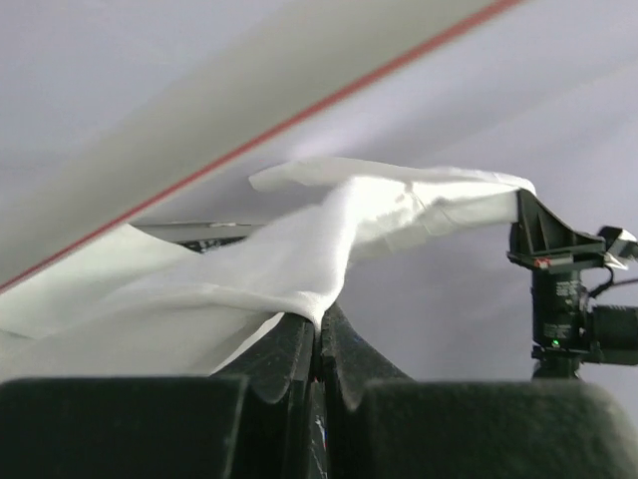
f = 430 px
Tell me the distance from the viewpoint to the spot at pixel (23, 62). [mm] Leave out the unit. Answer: 244
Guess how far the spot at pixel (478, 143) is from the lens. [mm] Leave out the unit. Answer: 800
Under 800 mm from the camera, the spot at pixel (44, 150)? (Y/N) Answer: Y
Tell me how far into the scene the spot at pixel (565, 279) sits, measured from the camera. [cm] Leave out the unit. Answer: 53.1
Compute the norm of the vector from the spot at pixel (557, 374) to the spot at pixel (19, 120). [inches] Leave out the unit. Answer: 24.0
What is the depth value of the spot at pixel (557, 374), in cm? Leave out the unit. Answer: 53.1
